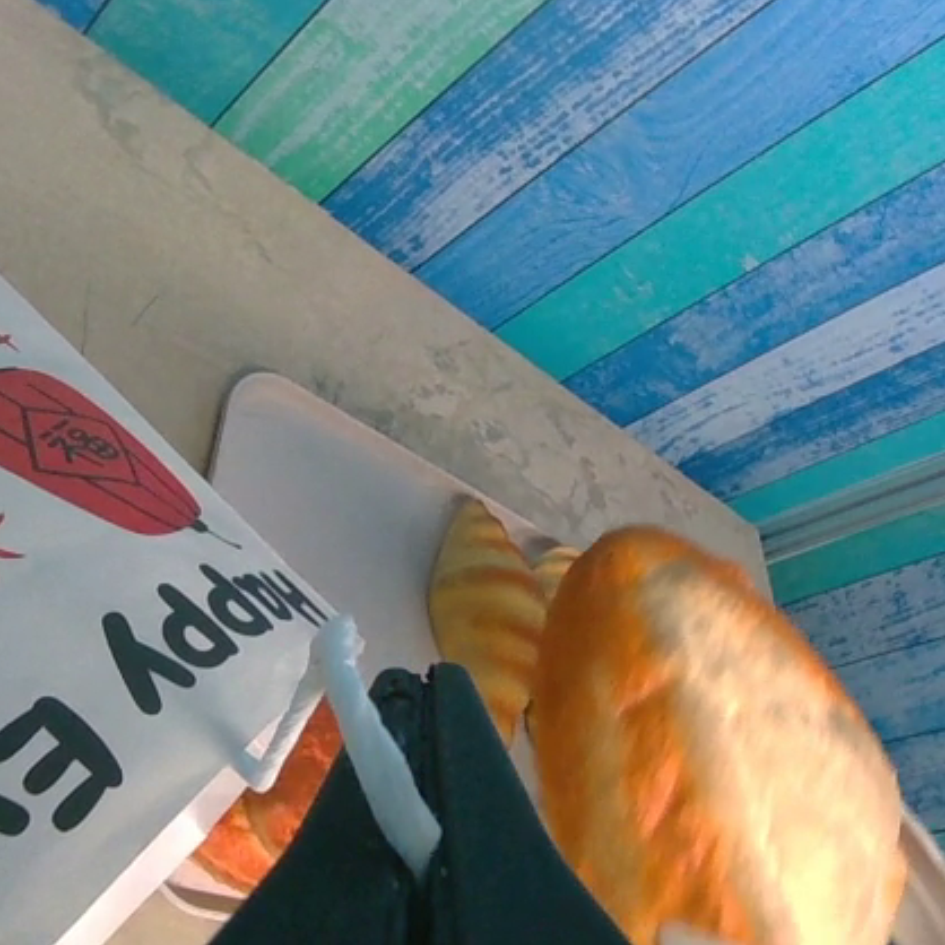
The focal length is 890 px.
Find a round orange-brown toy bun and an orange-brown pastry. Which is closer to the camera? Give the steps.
Round orange-brown toy bun: at (279, 812), depth ≈ 34.8 cm
Orange-brown pastry: at (720, 790), depth ≈ 21.8 cm
Compare the depths: 21.8 < 34.8
Closer: orange-brown pastry
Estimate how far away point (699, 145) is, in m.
0.607
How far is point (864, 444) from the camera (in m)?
0.869
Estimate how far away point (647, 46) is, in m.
0.551
